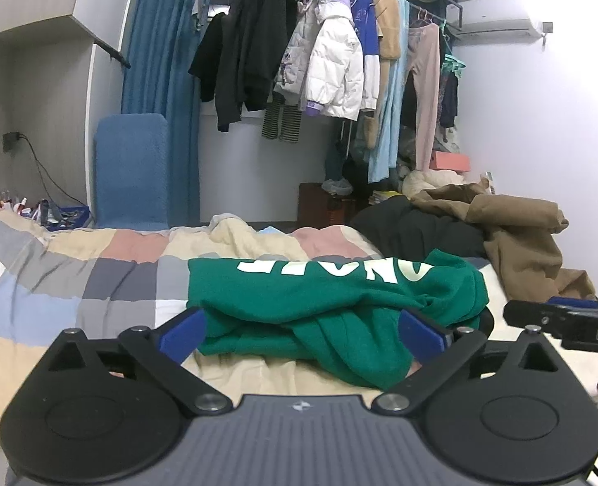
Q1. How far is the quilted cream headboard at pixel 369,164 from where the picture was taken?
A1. No quilted cream headboard visible.

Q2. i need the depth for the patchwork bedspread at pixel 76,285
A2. 0.55 metres.

